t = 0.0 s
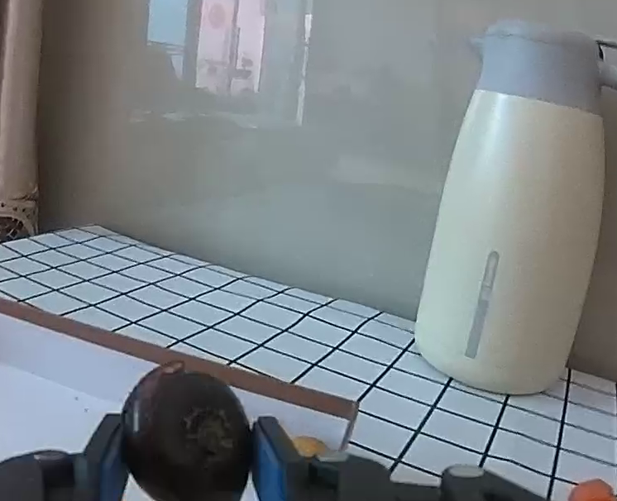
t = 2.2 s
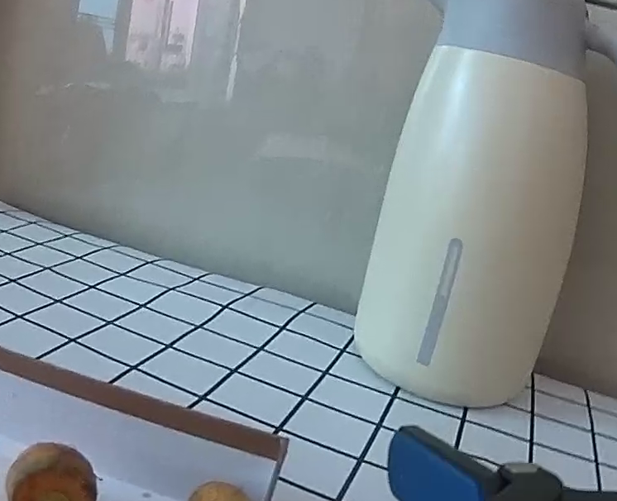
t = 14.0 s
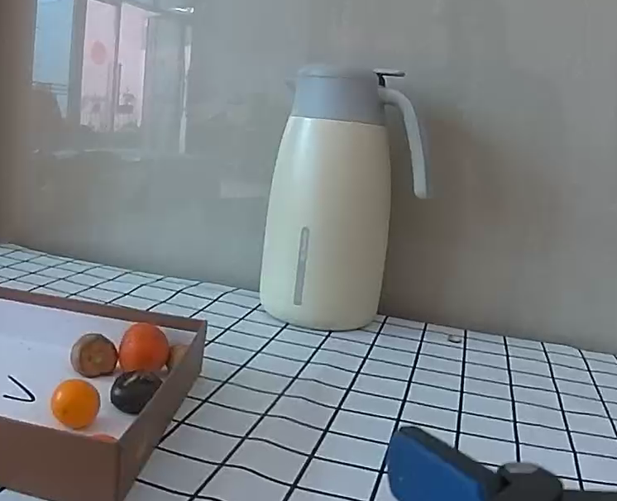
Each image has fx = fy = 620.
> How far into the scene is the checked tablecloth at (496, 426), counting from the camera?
Its depth is about 47.3 cm.
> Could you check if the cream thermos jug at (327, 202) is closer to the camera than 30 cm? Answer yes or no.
No.
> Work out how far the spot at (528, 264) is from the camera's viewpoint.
Roughly 71.0 cm.
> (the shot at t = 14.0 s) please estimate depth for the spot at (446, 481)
That's 11.1 cm.
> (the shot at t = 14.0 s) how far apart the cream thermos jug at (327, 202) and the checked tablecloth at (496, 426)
Around 28.4 cm, point to point.
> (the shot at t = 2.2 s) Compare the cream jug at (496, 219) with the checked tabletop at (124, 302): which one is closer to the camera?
The cream jug is the nearer one.
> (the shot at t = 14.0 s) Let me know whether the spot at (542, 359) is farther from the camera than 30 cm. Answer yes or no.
Yes.
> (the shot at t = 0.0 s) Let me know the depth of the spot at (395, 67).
It's roughly 57.9 cm from the lens.
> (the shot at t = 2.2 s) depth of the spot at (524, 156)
Looks like 35.5 cm.
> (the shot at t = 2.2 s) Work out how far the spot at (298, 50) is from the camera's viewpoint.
It's roughly 50.9 cm from the lens.
